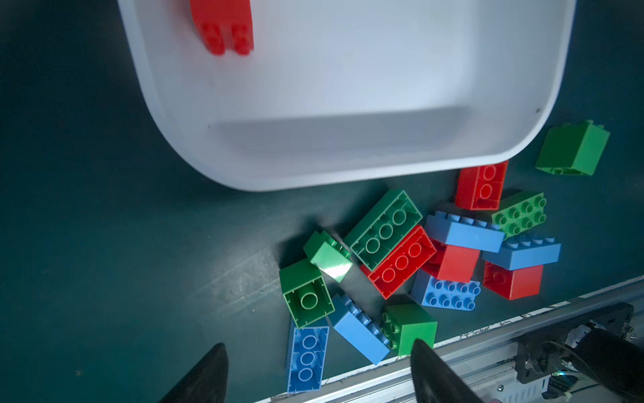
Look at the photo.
Question: Which sits closer to the frame's right border: the small green lego @ (520,214) or the small green brick @ (327,255)? Return JSON.
Answer: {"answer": "the small green lego"}

Question: A gripper sweeps horizontally across the image from the right edge to the left edge. Which does it pass first, the small green lego @ (520,214) or the small green brick @ (327,255)? Return JSON.
Answer: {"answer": "the small green lego"}

